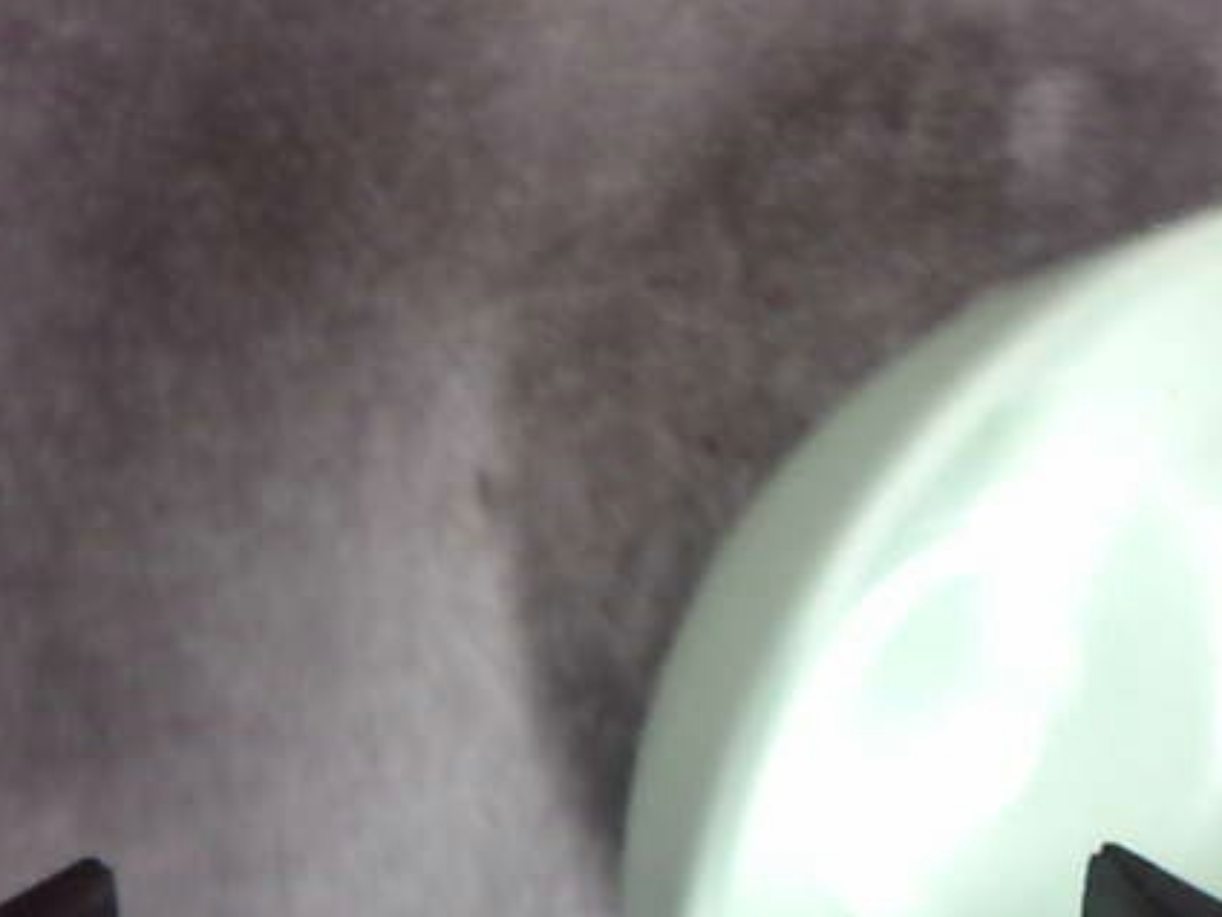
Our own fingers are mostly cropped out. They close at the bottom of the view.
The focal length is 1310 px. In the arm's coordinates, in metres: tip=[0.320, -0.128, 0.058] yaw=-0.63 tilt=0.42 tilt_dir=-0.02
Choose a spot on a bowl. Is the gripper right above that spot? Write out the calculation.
Bowl: pixel (1108, 745)
Where the gripper would land: (617, 890)
Offset right in the image ≈ 0.083 m
Offset up in the image ≈ -0.002 m
Image right, in the arm's axes = (cos(yaw), sin(yaw)) = (cos(-0.63), sin(-0.63)) = (0.808, -0.589)
Image up, in the arm's axes = (-sin(yaw), cos(yaw)) = (0.589, 0.808)
Move = offset right * image right + offset up * image up = 0.083 * (0.808, -0.589) + (-0.002) * (0.589, 0.808) = (0.066, -0.051) m
New position = tip + move = (0.320, -0.128) + (0.066, -0.051) = (0.386, -0.179) m
Length of the move = sqrt(0.066^2 + (-0.051)^2) = 0.083 m
Lined up (within 0.02 m)? 0.083 >= 0.02, so no
